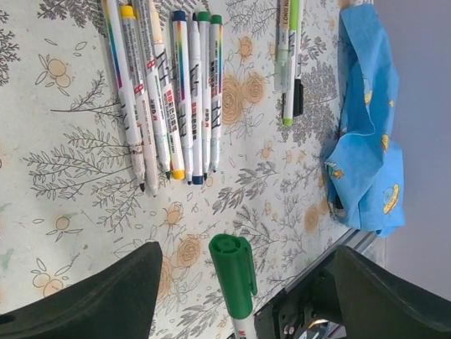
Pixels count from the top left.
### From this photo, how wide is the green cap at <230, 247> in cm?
Somewhere near 1.4 centimetres.

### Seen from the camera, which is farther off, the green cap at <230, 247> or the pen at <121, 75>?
The pen lies farther out.

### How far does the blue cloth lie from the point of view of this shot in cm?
That's 50.4 centimetres.

